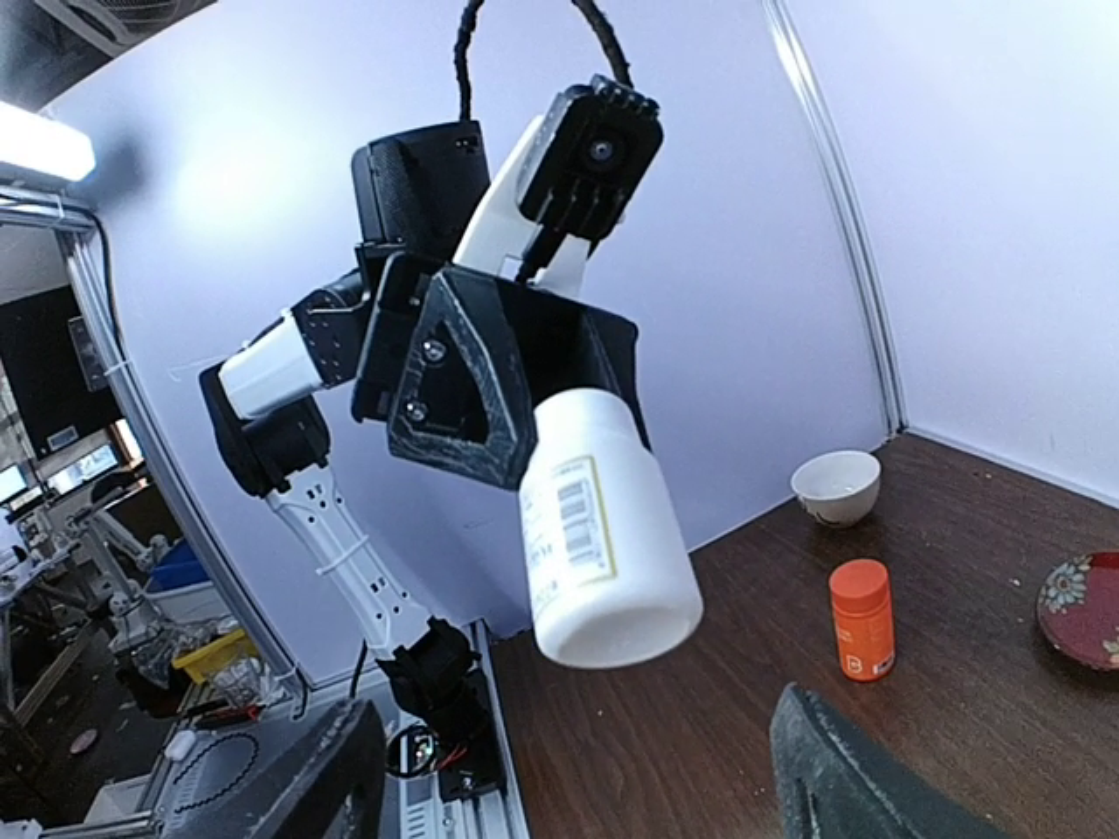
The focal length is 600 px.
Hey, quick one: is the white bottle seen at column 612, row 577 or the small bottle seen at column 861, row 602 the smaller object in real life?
The white bottle.
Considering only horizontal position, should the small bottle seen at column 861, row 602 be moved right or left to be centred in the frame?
Left.
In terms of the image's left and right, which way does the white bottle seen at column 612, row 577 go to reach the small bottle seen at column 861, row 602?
Right.
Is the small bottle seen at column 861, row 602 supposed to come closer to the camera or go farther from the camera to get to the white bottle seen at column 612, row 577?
Closer.
